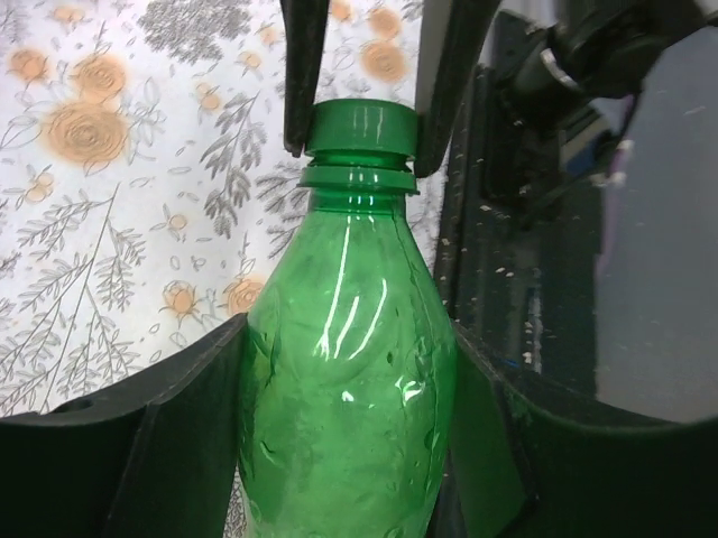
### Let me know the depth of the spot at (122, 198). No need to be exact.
26 cm

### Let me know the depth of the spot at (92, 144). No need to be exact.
26 cm

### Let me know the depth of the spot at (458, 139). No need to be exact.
35 cm

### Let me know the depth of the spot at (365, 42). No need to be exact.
35 cm

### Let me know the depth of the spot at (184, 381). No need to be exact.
9 cm

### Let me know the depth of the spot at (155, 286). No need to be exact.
25 cm

